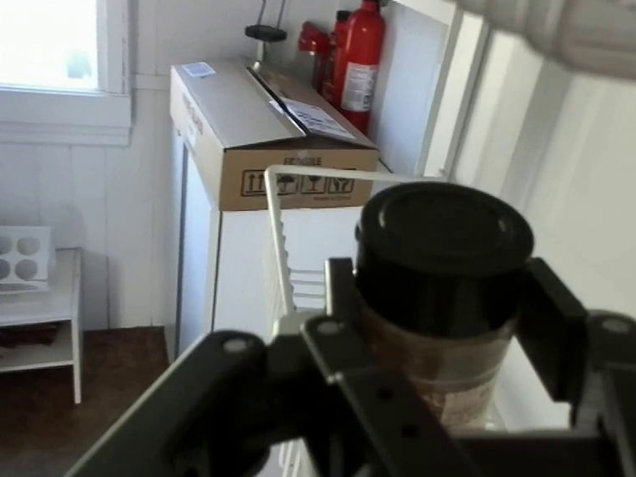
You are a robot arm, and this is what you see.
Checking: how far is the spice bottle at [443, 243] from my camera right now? It's roughly 143 mm from the lens.
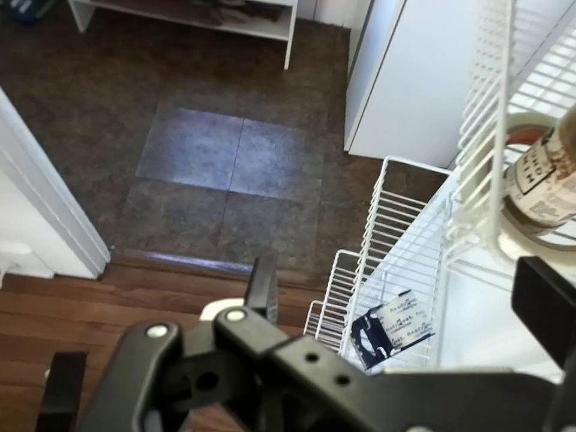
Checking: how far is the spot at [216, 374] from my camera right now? It's roughly 115 mm from the lens.
